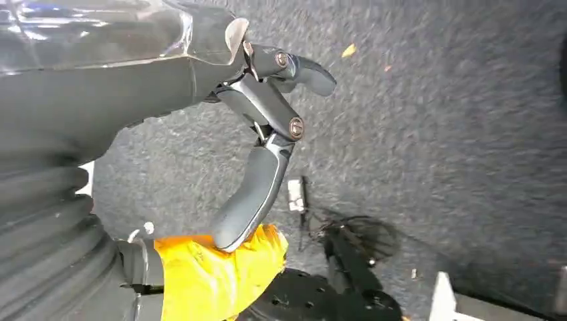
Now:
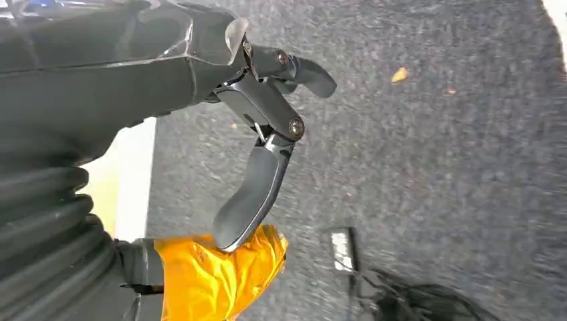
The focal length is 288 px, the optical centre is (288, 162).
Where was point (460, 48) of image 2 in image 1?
[396, 33]
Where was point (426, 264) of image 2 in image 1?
[360, 201]
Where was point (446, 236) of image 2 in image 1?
[375, 179]
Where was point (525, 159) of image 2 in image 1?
[432, 122]
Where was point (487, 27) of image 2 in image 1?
[415, 20]
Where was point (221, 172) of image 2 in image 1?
[181, 130]
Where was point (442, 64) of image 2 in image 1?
[381, 45]
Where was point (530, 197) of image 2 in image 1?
[432, 150]
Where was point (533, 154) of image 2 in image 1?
[437, 119]
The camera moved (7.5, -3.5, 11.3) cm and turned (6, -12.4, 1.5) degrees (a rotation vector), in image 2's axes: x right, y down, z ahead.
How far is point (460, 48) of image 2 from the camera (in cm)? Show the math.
Same point in image 1: (396, 33)
Lens distortion: small
With the camera's turn undone = (396, 33) rotated by (-6, 12.4, -1.5) degrees = (464, 52)
Shift in x = 464 - 460 = 4 px, too small to triangulate
Estimated depth ≈ 56.4 cm
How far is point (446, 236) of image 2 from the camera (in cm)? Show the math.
Same point in image 1: (375, 179)
Lens distortion: small
With the camera's turn undone = (375, 179) rotated by (-6, 12.4, -1.5) degrees = (452, 209)
Shift in y = 209 - 236 = -27 px
Pixels from centre = 209 - 162 = 47 px
Depth = (focal length * move down - pixels from centre * move ahead) / shift = (288 * (-3.5) - 47 * 11.3) / (-27) = (-1008 - 531.1) / (-27) = -1539.1 / (-27) = 57.0 cm
